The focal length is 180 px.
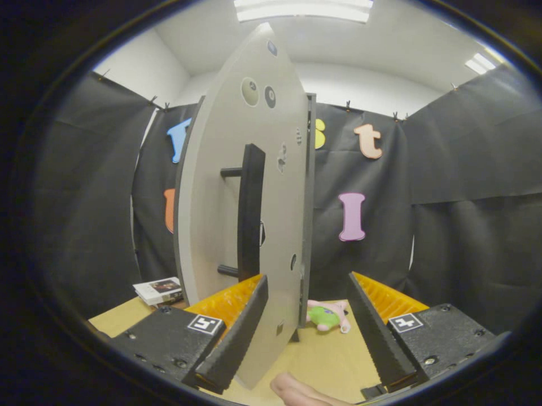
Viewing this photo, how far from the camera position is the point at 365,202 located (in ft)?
3.14

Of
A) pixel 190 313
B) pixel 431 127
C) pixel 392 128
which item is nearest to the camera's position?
pixel 190 313

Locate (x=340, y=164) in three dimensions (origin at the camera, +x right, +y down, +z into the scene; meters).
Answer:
(0.399, -0.264, 0.992)

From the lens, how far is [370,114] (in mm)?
1007

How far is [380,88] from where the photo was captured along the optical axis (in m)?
1.07

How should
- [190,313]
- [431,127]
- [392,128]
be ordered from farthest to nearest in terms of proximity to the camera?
[392,128], [431,127], [190,313]

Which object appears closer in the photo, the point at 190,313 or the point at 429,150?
the point at 190,313

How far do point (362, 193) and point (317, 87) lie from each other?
104.0 cm

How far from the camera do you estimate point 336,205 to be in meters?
0.97

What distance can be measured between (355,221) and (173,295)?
3.414 ft

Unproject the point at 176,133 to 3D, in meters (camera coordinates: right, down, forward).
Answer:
(-0.682, -0.544, 1.058)

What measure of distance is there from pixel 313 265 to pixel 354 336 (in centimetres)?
54.2

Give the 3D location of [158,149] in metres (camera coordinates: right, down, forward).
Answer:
(-0.806, -0.423, 1.035)

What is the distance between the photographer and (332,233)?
95.9 centimetres

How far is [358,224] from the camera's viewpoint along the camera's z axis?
937 mm

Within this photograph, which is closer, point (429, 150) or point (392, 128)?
point (429, 150)

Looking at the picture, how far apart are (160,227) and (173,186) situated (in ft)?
0.98

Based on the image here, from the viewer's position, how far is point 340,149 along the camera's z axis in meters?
1.00

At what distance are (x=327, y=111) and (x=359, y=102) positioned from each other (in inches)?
13.72

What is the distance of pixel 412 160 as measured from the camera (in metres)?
0.91

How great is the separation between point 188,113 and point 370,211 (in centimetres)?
147.5

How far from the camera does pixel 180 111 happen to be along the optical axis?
1.09m
